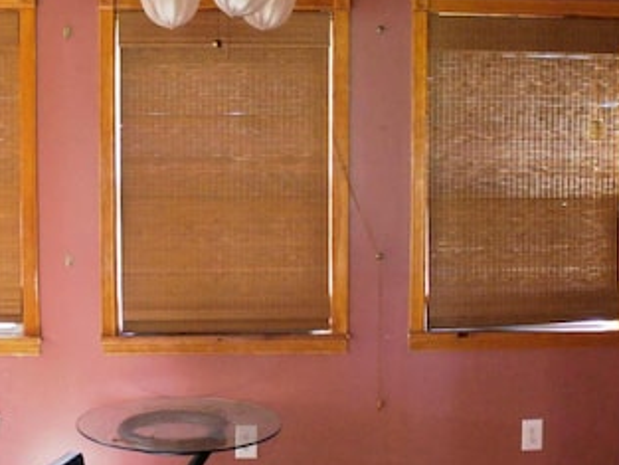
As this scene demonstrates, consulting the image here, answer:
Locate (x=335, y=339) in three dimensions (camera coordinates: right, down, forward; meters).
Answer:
(0.10, 0.43, 3.42)

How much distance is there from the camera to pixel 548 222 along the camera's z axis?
3.50m

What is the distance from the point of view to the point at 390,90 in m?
3.40

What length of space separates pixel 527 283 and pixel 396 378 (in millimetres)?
658

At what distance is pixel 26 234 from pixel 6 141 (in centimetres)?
37

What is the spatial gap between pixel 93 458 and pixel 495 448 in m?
1.64

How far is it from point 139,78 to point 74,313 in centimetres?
96

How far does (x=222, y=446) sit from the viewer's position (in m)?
2.78

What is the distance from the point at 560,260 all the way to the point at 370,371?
899mm

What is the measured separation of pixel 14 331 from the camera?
337 cm

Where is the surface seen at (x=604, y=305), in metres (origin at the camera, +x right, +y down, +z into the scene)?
(1.22, 0.30, 3.58)

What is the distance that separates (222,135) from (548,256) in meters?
1.41

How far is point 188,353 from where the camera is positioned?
3.39m

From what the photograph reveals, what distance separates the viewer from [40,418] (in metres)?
3.38

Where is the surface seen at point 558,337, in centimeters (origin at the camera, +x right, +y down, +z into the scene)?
(102, 43, 354)

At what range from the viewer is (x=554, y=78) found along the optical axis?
3.47 metres

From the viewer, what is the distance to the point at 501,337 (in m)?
3.50

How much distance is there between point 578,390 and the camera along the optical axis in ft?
11.8
